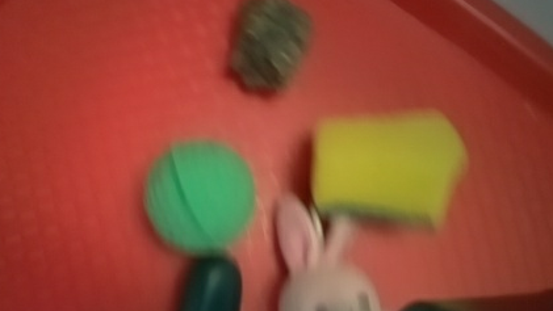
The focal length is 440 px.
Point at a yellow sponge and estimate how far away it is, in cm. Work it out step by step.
Pixel: (380, 167)
Opposite edges: (383, 218), (394, 116)
Apparent size = √((394 - 383)² + (218 - 116)²) = 103 px
Physical size ≈ 4.0 cm
Depth = focal length × physical size / apparent size = 440 × 4.0 / 103 = 17.1 cm
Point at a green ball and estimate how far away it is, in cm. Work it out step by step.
Pixel: (199, 189)
Opposite edges: (199, 142), (199, 252)
Apparent size = 252 - 142 = 110 px
Physical size ≈ 4.2 cm
Depth = focal length × physical size / apparent size = 440 × 4.2 / 110 = 16.8 cm
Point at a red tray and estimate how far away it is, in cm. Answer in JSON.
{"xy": [67, 55], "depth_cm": 18.0}
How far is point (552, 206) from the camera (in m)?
0.193
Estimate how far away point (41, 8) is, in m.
0.180
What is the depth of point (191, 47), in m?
0.184
